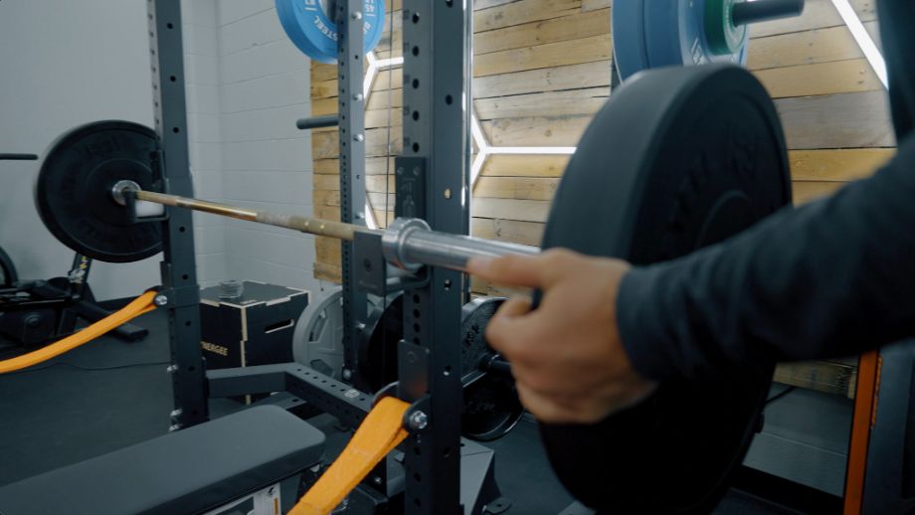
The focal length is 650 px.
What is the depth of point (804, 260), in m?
0.477
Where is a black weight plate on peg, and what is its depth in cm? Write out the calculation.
Location: (481, 385)
Edges: (474, 300), (492, 439)
Span in the image = sqrt((492 - 474)^2 + (439 - 300)^2) = 140 px
Actual span: about 34.7 cm
Depth = focal length * actual span / span in the image = 650 * 34.7 / 140 = 161.1 cm
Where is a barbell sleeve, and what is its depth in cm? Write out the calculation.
Location: (440, 246)
Edges: (382, 242), (537, 252)
Span in the image = sqrt((537 - 382)^2 + (252 - 242)^2) = 155 px
Actual span: about 23.8 cm
Depth = focal length * actual span / span in the image = 650 * 23.8 / 155 = 99.8 cm
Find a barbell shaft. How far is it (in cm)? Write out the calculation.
Location: (396, 238)
Edges: (133, 193), (536, 253)
Span in the image = sqrt((536 - 133)^2 + (253 - 193)^2) = 407 px
Actual span: about 64.2 cm
Depth = focal length * actual span / span in the image = 650 * 64.2 / 407 = 102.5 cm
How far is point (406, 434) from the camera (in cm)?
115.6
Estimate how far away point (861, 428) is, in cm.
143.1
